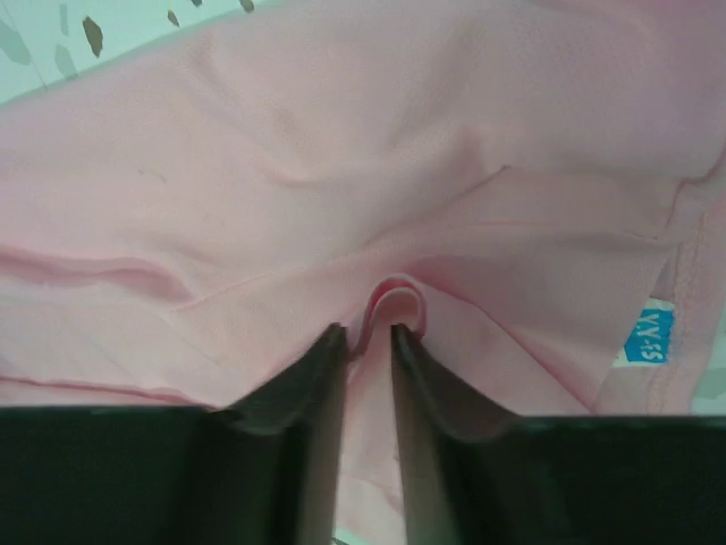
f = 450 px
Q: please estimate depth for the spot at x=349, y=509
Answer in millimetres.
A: 211 millimetres.
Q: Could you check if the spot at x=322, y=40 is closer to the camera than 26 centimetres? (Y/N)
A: Y.
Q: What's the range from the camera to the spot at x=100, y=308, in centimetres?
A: 23.5 centimetres.
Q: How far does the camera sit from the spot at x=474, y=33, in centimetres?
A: 11.9 centimetres.
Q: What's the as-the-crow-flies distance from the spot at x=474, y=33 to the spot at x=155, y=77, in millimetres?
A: 116 millimetres.
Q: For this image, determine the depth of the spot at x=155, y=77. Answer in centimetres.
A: 16.2 centimetres.
